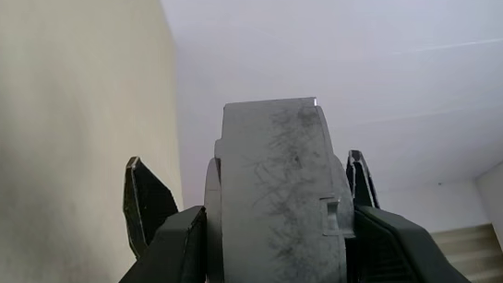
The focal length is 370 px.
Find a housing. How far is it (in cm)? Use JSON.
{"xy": [281, 240], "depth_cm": 8.5}
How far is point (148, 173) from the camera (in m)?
0.14
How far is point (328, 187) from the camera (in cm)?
9.1
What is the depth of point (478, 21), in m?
0.82
